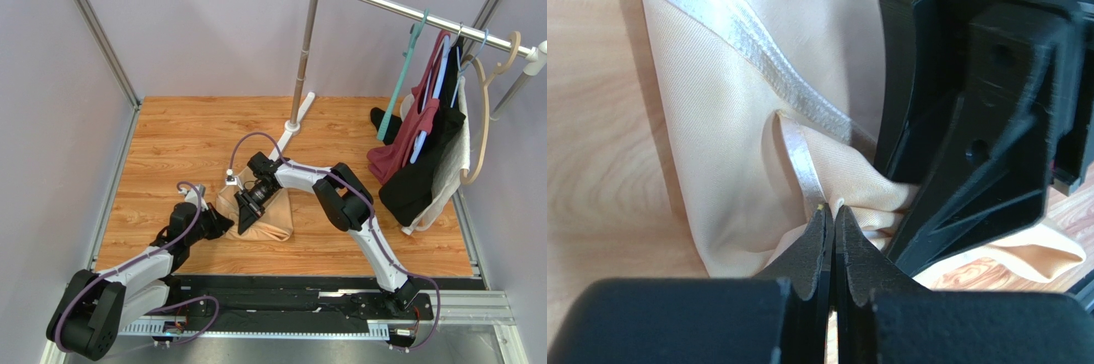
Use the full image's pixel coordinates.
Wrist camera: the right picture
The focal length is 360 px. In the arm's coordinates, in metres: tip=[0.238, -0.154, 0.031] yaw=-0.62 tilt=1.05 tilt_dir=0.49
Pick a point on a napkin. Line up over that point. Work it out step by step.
Napkin: pixel (719, 158)
Where the gripper would land: (802, 210)
Offset right in the image ≈ -0.041 m
Offset up in the image ≈ 0.023 m
Image right, in the arm's axes = (cos(yaw), sin(yaw)) = (cos(-0.62), sin(-0.62)) = (0.814, -0.581)
Image up, in the arm's axes = (-sin(yaw), cos(yaw)) = (0.581, 0.814)
Move = offset right × image right + offset up × image up = -0.041 × (0.814, -0.581) + 0.023 × (0.581, 0.814) = (-0.020, 0.043) m
New position = tip + move = (0.238, -0.154) + (-0.020, 0.043) = (0.218, -0.111) m
Length of the move = √((-0.020)² + 0.043²) = 0.047 m
Lined up before the move (within 0.02 m)? 0.047 ≥ 0.02, so no
